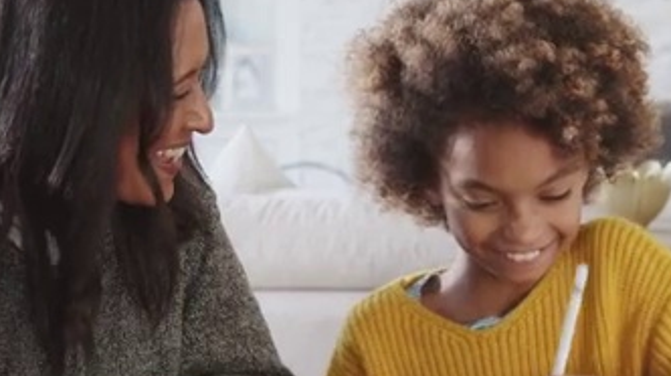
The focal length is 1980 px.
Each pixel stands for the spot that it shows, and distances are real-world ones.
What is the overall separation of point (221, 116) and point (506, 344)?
4.36m

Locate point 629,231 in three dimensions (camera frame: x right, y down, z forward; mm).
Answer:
(261, 39, 1766)

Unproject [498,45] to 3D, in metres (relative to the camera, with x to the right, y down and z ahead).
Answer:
(0.14, -0.12, 1.69)

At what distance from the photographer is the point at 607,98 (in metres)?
1.71

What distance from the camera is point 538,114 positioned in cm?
166

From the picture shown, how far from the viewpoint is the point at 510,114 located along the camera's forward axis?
167cm

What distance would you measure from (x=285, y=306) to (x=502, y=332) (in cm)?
130

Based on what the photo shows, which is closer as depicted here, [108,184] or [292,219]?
[108,184]

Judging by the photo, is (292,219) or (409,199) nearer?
(409,199)

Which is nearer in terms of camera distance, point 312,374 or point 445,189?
point 445,189

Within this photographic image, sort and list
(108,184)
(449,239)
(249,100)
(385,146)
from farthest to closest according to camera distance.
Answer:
(249,100) > (449,239) > (385,146) > (108,184)

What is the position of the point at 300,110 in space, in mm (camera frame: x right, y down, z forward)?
(-107, -235, 6002)

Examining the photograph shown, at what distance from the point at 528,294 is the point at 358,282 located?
1.27 metres

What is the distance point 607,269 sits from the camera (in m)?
1.74

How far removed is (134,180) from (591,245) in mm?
442

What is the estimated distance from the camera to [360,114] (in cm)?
182

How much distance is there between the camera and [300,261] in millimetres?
3020

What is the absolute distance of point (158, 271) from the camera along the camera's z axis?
1648 mm

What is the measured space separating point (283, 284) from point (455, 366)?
1307 millimetres

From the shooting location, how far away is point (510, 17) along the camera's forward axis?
169 cm

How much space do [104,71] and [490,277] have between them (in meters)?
0.46

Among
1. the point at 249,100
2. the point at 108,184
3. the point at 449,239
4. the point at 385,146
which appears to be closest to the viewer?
the point at 108,184

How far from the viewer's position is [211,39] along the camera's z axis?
1.61 m
